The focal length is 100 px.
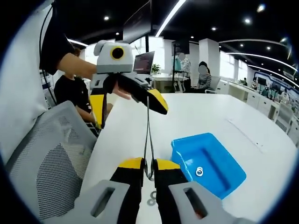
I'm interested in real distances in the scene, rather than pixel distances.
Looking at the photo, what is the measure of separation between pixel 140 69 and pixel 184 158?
920mm

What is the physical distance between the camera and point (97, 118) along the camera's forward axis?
0.12m

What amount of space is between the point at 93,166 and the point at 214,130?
41.9 cm

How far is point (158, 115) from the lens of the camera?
1.445ft

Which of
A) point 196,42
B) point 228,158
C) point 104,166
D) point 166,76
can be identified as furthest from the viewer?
point 196,42

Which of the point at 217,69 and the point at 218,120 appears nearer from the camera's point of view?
the point at 218,120

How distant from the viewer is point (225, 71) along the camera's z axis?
3.73m

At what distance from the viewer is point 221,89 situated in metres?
2.60

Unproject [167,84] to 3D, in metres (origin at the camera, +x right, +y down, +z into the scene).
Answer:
(0.502, -0.844, 2.721)

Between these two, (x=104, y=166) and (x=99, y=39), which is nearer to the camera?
(x=104, y=166)

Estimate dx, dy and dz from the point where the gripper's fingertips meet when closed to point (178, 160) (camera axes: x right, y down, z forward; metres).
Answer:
(0.054, 0.034, 0.057)

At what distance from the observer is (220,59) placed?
137.56 inches

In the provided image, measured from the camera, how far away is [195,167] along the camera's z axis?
0.19m

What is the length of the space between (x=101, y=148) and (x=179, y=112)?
1.240 feet

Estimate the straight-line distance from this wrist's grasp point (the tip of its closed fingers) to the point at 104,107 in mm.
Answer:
99

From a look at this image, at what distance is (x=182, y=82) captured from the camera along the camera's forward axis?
7.492 ft

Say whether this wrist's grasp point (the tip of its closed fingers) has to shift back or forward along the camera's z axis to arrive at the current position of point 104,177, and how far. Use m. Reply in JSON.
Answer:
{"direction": "forward", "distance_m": 0.047}

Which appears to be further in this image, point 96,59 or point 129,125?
point 96,59

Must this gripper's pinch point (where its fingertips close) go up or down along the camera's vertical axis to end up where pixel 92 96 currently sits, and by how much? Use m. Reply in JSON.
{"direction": "up", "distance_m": 0.090}

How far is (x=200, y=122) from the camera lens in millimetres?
377

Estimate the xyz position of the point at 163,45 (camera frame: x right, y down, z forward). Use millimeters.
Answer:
(594, -3096, 3610)

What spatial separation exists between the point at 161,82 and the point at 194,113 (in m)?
2.62

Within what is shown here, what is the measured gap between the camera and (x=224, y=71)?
3717mm

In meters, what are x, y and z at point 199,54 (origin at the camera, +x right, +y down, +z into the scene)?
(2.304, -2.771, 3.538)

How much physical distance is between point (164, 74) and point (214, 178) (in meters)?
3.04

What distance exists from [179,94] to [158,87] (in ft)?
7.88

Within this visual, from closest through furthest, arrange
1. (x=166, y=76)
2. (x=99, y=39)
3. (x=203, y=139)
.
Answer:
(x=203, y=139)
(x=166, y=76)
(x=99, y=39)
